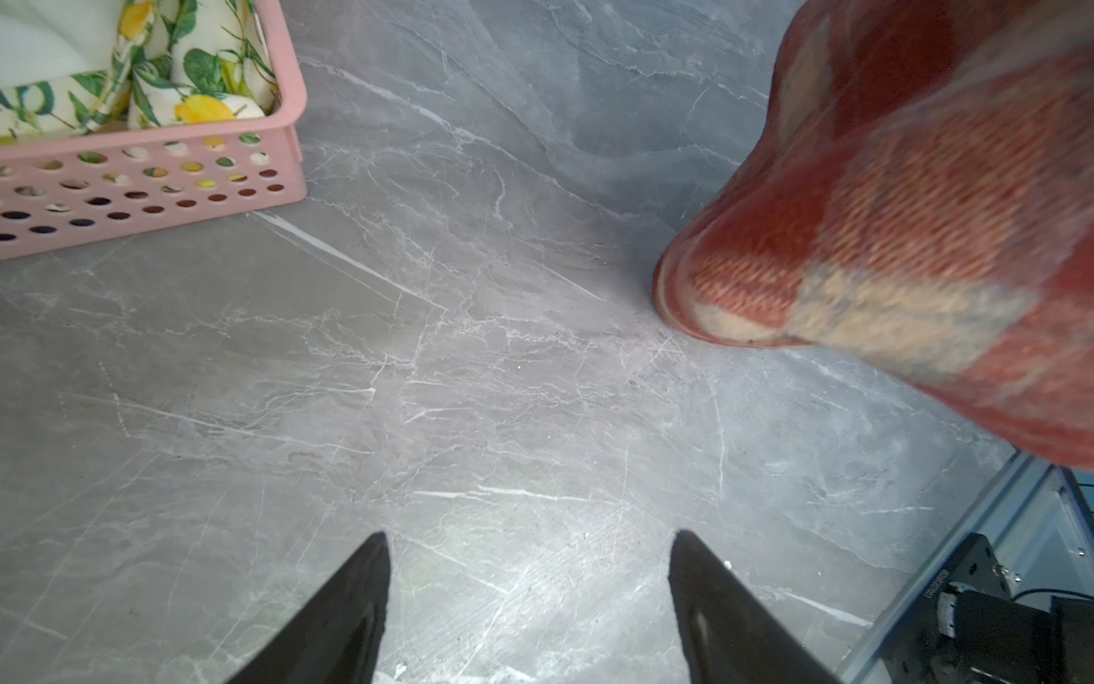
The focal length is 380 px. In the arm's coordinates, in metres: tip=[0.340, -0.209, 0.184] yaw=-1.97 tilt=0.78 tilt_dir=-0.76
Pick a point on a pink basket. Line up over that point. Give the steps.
Pink basket: at (104, 186)
Spot straight below the gripper: (443, 484)
Gap right in the image ~ -0.169 m
Gap up in the image ~ 0.135 m
Image right, in the arm's axes = (cos(yaw), sin(yaw)) = (cos(-1.97), sin(-1.97)) = (-0.389, -0.921)
Image up, in the arm's axes = (-sin(yaw), cos(yaw)) = (0.921, -0.389)
Move = gap right * image right + gap up * image up = -0.169 * (-0.389, -0.921) + 0.135 * (0.921, -0.389) = (0.190, 0.103) m
New position = tip + move = (0.340, -0.209) + (0.190, 0.103) = (0.530, -0.106) m
Length of the move = sqrt(0.190**2 + 0.103**2) = 0.216 m
Lined up already (within 0.02 m)? 0.216 >= 0.02, so no
